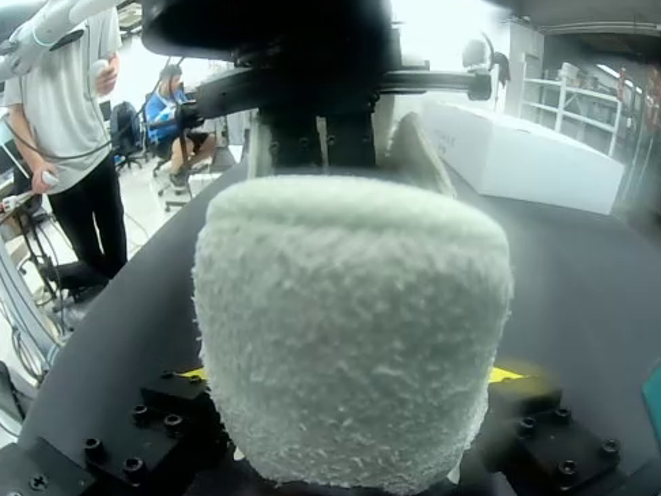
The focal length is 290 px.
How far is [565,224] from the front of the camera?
278 millimetres

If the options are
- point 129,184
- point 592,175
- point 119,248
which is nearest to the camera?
point 592,175

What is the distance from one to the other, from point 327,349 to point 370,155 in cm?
9.8

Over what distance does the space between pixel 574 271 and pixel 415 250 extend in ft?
0.884

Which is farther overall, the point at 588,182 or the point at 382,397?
the point at 588,182

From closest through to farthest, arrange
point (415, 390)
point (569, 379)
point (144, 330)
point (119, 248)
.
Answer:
1. point (415, 390)
2. point (569, 379)
3. point (144, 330)
4. point (119, 248)

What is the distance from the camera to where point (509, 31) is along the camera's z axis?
289.7 centimetres

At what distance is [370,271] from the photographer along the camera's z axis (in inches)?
1.58

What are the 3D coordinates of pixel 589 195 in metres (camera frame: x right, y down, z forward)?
(0.407, -0.089, 0.311)

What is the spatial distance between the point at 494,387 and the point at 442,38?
4642 millimetres

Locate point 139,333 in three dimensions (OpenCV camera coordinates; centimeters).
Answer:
(-12.6, 5.4, 15.2)

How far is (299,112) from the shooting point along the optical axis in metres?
0.114

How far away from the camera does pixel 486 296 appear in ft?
0.135

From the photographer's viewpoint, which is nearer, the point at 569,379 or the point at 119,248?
the point at 569,379

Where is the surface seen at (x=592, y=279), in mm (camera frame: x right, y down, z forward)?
(246, 28, 186)

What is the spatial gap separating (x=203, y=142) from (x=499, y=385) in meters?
2.781

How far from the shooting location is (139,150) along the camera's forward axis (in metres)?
3.753

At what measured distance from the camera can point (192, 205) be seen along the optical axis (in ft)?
1.036

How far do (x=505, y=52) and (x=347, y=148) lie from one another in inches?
198.91

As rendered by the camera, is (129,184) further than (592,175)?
Yes

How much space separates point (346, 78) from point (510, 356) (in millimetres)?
167

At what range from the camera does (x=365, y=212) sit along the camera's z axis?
4.2 cm

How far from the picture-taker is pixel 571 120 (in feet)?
8.348
